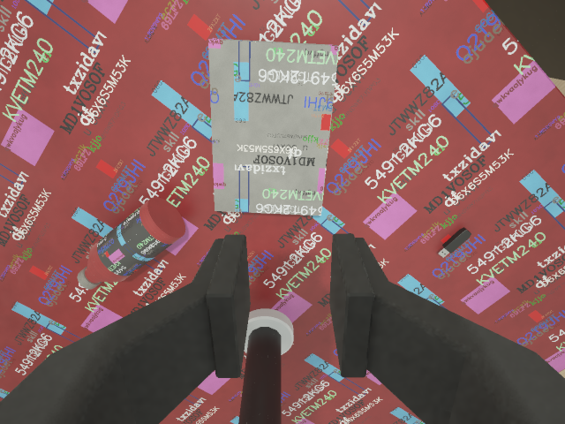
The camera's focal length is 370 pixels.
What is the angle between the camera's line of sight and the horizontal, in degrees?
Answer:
63
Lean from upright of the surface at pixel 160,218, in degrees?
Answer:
0
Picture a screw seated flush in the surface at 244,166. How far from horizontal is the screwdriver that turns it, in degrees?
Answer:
90
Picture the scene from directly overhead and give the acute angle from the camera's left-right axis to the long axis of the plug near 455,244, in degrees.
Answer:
53
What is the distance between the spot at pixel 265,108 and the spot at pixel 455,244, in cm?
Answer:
32.0
